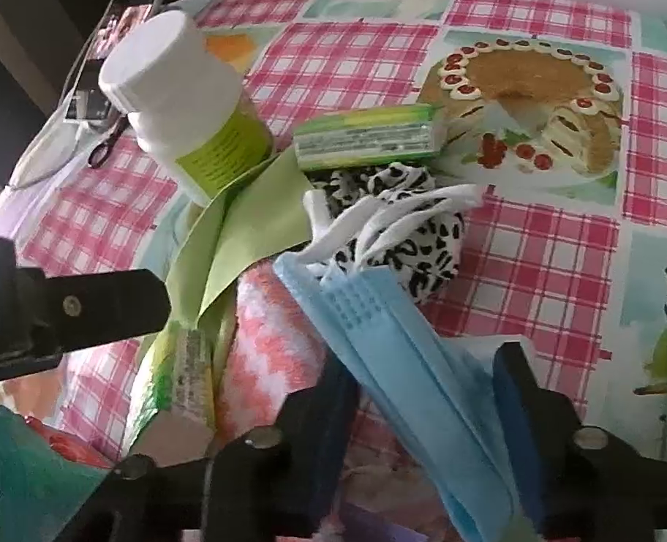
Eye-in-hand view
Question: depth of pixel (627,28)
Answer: 21.1 centimetres

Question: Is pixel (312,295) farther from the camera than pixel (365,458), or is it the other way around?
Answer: Pixel (365,458)

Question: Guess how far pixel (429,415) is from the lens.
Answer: 10.3 centimetres

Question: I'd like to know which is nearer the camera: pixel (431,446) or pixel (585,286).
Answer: Pixel (431,446)

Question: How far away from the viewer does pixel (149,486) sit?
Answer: 7.2 centimetres

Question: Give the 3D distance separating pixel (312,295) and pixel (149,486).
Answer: 6.3 centimetres

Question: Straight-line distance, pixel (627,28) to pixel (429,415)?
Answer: 27.2 centimetres

